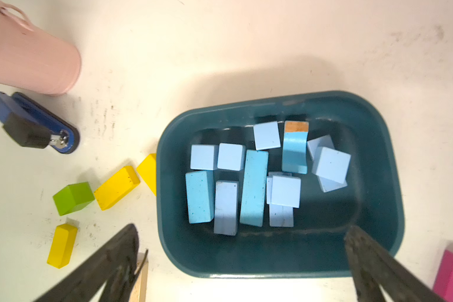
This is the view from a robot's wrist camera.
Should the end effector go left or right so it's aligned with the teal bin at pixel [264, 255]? Right.
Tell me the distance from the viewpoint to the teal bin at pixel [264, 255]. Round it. Roughly 22 cm.
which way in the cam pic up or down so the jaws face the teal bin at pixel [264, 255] Down.
